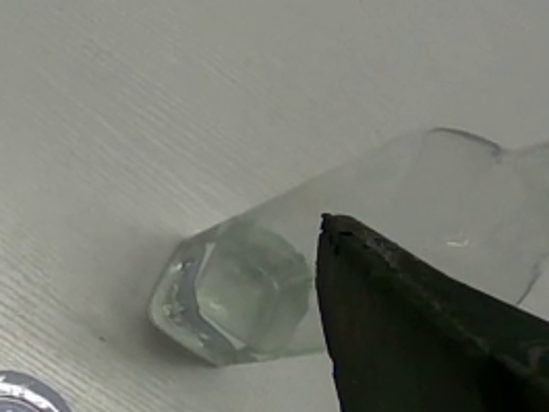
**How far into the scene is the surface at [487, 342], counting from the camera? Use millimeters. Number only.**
92

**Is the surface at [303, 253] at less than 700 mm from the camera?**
Yes.

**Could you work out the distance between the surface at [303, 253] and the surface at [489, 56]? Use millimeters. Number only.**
324

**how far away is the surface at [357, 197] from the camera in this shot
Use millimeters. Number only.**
279

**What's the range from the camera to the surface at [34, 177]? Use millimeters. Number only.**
390

